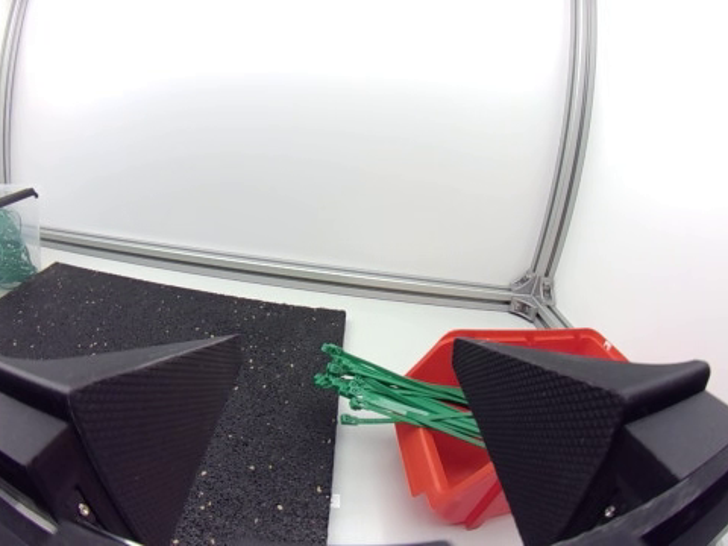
**Question:** How far from the camera would you say pixel (x=417, y=170) is?
**Answer:** Roughly 57 centimeters.

**Question:** Tell me which of pixel (x=103, y=23) and pixel (x=246, y=410) sits nearer to the lens.
**Answer:** Looks like pixel (x=246, y=410).

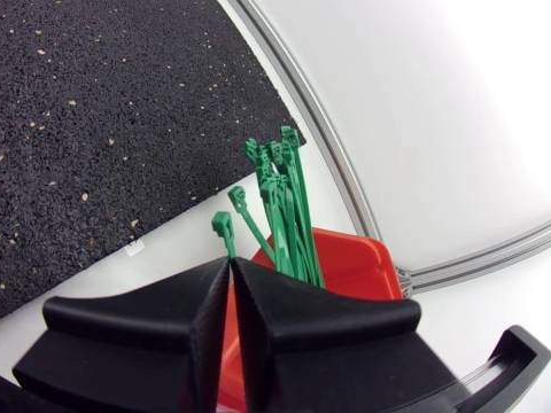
**Question:** How far from the camera would you say pixel (x=401, y=347) is?
**Answer:** Roughly 4 centimeters.

**Question:** Tell me which of pixel (x=172, y=264) and pixel (x=44, y=104) sits nearer to the lens.
**Answer:** Looks like pixel (x=44, y=104).

